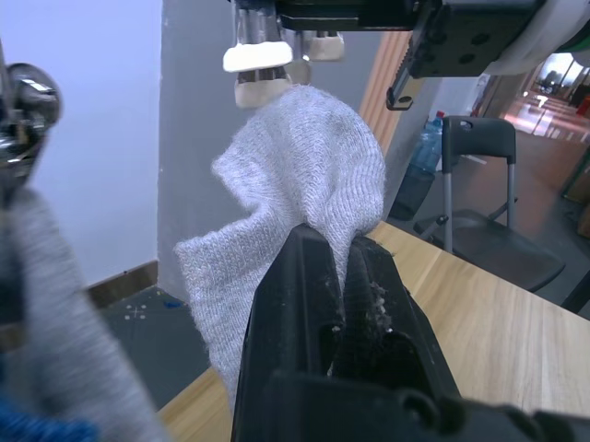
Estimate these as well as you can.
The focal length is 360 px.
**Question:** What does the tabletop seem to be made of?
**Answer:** Light-coloured wood

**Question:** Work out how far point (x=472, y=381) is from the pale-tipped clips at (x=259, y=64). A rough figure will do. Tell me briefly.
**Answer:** Around 309 mm.

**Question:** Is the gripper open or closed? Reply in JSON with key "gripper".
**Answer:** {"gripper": "closed"}

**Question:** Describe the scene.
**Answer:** A black gripper holds a light grey knitted item above a light wooden surface, close to some metal hardware with pale tips. Another grey fabric item is blurred at the left edge. A black folding chair stands on the dark floor at the right, with white and grey walls behind.

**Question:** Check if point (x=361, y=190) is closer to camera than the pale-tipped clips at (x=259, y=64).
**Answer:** Yep

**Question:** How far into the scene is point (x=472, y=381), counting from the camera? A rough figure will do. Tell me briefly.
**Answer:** 309 mm from the camera.

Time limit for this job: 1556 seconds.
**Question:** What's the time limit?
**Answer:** The time limit is 1556 seconds.

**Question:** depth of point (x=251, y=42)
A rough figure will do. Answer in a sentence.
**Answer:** It's 151 mm away.

